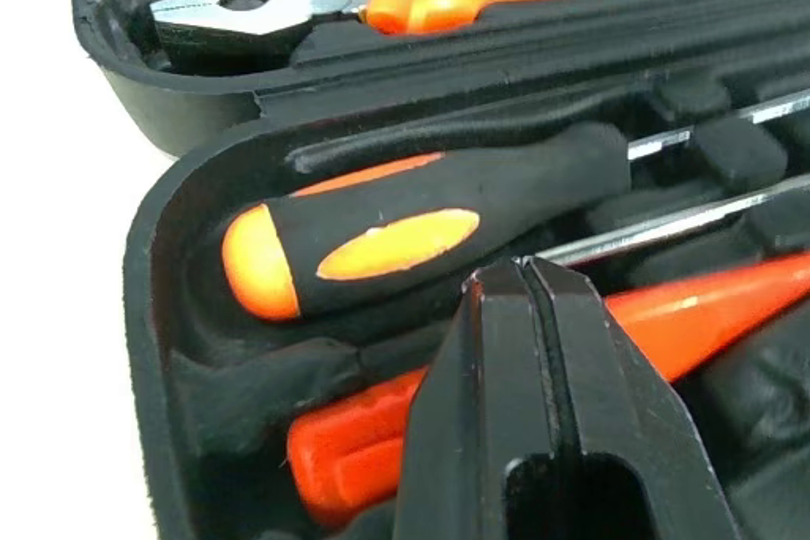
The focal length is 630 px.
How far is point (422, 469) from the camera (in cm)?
5.9
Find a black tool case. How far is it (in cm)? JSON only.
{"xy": [790, 485], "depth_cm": 11.2}
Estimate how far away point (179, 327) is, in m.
0.11
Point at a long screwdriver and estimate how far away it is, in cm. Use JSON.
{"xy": [371, 232], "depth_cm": 11.7}
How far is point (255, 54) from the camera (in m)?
0.14
